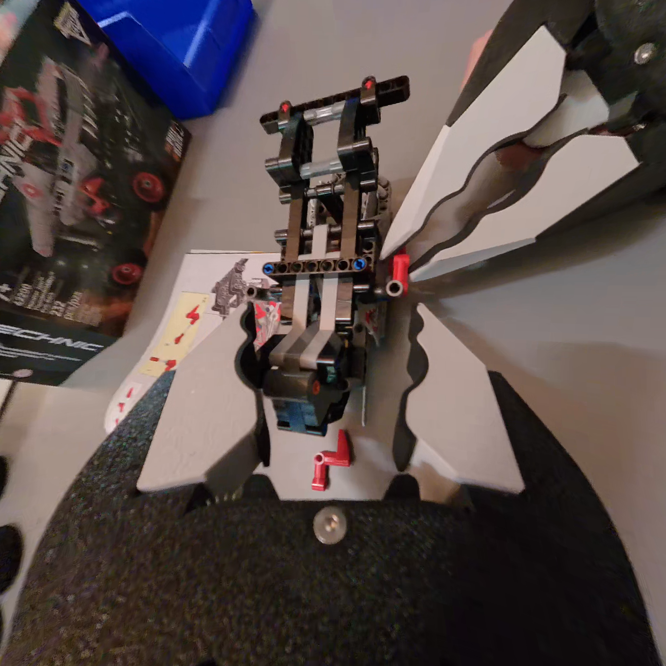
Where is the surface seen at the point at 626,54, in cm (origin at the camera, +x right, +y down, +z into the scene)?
(10.4, -9.9, 9.9)

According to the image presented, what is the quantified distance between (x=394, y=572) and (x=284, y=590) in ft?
0.057

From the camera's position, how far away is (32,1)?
213 millimetres

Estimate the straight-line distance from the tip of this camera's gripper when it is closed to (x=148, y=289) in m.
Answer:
0.243

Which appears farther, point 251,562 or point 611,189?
point 611,189

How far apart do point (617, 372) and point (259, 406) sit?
19.0 cm

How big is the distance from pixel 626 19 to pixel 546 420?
0.169 meters

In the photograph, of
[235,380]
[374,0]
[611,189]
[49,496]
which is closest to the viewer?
[235,380]

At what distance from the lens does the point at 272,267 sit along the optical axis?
14.5 cm

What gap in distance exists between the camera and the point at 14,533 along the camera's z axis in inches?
10.01

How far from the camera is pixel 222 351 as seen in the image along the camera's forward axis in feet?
0.323

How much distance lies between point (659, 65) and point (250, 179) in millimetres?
286

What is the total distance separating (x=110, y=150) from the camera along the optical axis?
263 millimetres

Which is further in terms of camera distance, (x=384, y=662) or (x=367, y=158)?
(x=367, y=158)

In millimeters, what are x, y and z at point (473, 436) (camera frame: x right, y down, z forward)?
(35, 26, 70)

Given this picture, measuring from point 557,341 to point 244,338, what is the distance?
17.6 cm

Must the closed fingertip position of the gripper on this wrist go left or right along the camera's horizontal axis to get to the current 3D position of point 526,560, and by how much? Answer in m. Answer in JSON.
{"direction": "right", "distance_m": 0.032}

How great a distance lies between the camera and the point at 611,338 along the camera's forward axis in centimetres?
15.7

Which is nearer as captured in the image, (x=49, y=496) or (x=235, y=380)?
(x=235, y=380)

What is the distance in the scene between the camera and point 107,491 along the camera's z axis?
5.8cm

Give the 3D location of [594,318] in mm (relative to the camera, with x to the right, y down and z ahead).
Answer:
(152, -8, 162)

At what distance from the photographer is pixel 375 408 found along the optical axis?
0.617ft

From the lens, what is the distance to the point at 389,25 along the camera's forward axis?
0.940 feet

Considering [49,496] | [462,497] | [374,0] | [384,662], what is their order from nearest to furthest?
[384,662], [462,497], [49,496], [374,0]

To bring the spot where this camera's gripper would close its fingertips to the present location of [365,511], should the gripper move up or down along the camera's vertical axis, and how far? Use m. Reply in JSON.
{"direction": "down", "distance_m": 0.048}

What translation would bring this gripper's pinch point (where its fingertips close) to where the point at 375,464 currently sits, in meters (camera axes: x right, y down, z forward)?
(0.027, 0.099, 0.026)

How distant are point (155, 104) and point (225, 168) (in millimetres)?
97
